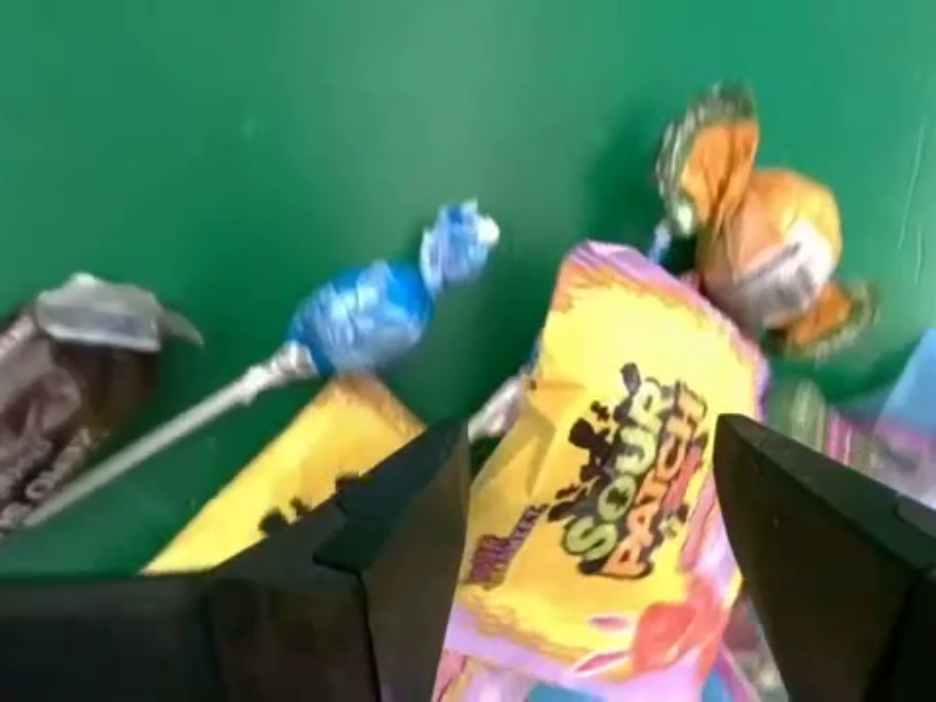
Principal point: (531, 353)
With x forward, y left, z up as the camera axes, give the position of the dark brown wrapper relative to the gripper's fingertips in centimeters.
=> (-1.8, 8.6, 1.2)
Measured from the gripper fingertips, where does the yellow Sour Patch packet sit? Use centimeters and the camera axes x forward, y left, z up, and give x, y, z.
=> (0.5, -0.7, 0.0)
Measured from the gripper fingertips, where does the orange sweet sit? Use centimeters and the camera axes x forward, y left, z up, and give x, y, z.
=> (2.2, -3.9, 4.3)
Give the blue lollipop's location relative to the fingertip point as (x, y, z) in centimeters; axes follow the camera with x forward, y left, z up.
=> (0.1, 4.0, 2.5)
